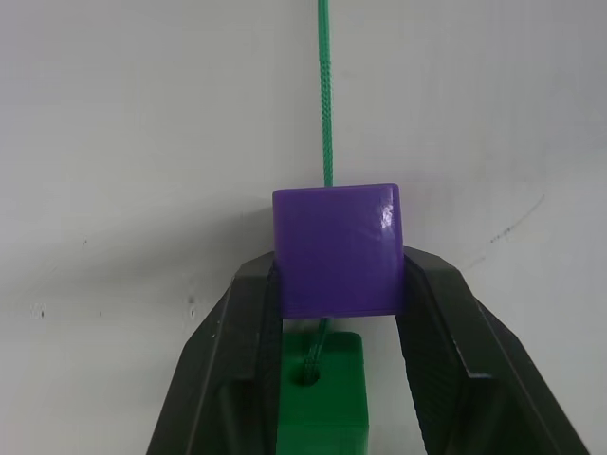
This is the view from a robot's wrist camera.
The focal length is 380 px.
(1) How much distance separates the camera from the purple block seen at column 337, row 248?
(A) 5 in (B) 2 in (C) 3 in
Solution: C
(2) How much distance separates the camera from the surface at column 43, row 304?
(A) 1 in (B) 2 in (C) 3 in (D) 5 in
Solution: D
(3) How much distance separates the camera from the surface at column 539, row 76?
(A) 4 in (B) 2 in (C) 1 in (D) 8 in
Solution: A
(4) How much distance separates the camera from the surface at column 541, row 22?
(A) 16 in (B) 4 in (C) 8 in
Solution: B
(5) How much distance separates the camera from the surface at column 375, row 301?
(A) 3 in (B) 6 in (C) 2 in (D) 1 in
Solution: A
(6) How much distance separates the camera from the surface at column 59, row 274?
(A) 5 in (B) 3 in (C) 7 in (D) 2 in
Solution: A
